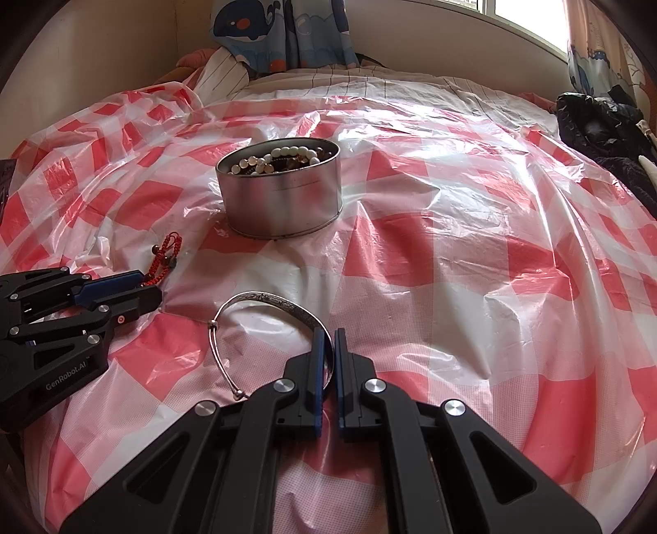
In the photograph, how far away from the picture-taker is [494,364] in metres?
0.099

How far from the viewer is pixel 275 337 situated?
0.396ft

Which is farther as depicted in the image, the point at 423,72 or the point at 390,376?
the point at 423,72

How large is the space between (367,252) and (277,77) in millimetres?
832

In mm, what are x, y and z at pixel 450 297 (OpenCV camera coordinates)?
(66, 12, 127)

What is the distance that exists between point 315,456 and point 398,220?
148 mm

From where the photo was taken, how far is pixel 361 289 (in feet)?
0.446

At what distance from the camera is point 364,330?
0.122 metres

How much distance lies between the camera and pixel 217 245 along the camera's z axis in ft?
0.556

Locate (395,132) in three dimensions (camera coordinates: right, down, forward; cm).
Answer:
(9.1, -19.9, 30.2)

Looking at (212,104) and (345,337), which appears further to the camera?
(212,104)

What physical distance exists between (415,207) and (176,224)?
187 mm

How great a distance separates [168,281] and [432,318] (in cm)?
16.6

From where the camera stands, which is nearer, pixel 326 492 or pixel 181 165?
pixel 326 492

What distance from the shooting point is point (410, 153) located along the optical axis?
0.248 meters

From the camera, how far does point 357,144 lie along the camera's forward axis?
0.266 m

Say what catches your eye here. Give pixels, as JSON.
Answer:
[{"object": "silver bangle", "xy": [264, 298]}]

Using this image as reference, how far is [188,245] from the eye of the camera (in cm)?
16.9
